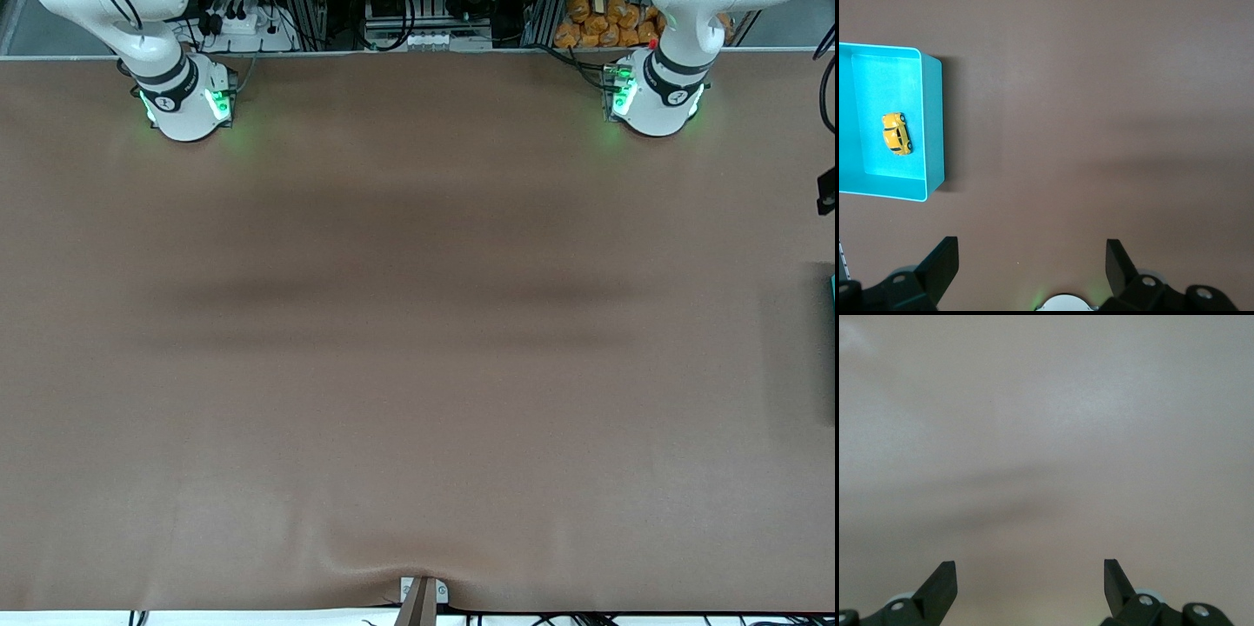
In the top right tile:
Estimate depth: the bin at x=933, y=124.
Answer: ~56.1 centimetres
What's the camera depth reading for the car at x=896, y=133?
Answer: ~59.4 centimetres
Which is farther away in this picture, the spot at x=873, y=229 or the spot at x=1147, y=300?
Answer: The spot at x=873, y=229
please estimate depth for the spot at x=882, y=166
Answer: ~65.4 centimetres
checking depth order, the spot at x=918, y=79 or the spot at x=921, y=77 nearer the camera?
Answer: The spot at x=921, y=77
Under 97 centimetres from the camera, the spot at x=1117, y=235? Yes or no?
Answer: Yes
